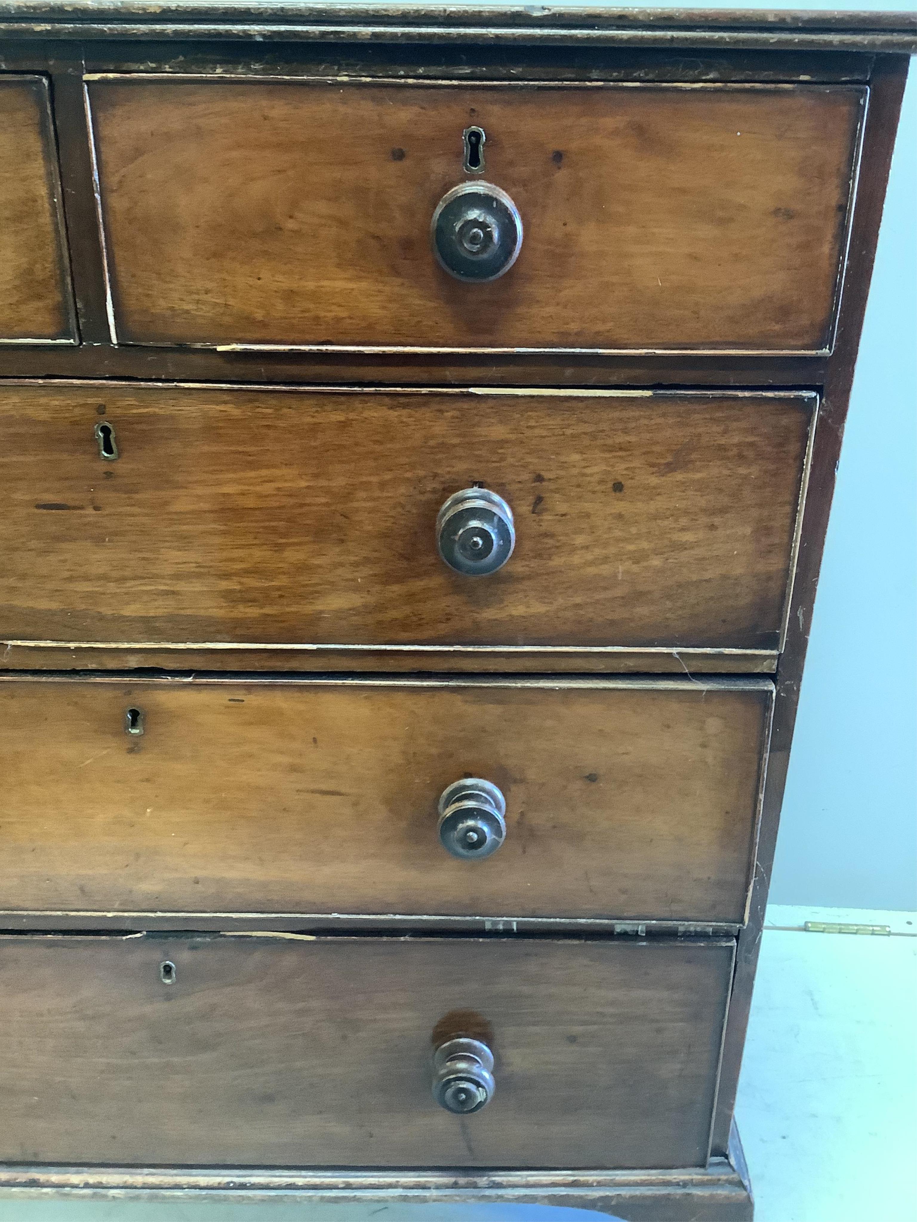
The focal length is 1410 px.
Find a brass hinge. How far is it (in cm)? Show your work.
Pixel: (845, 927)
Endpoints: (802, 926), (890, 930)
Size in pixels = √((890 - 802)² + (930 - 926)²) = 88 px
True size ≈ 7.0 cm
Depth = focal length · true size / size in pixels = 1410 · 7.0 / 88 = 112.2 cm
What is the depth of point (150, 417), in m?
0.649
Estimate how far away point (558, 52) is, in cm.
59.8
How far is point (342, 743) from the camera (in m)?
0.704
